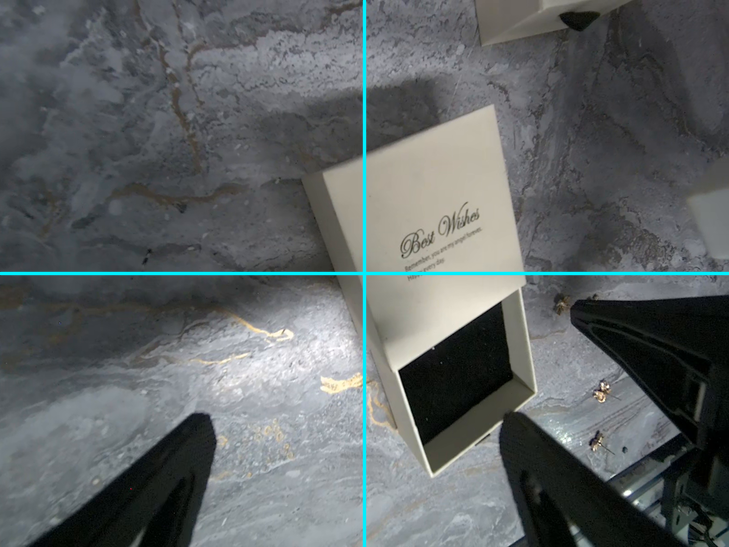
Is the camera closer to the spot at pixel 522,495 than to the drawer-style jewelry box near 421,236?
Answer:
Yes.
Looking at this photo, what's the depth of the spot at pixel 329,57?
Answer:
5.0in.
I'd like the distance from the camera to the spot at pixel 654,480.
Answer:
12.7in.
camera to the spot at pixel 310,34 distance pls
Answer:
4.8in.
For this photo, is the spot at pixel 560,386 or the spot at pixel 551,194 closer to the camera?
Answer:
The spot at pixel 551,194.
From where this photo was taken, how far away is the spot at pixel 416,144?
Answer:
4.4in.
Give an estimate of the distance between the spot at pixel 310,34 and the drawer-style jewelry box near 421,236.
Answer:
3.6in.
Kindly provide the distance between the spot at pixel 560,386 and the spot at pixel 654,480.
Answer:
8.1in.
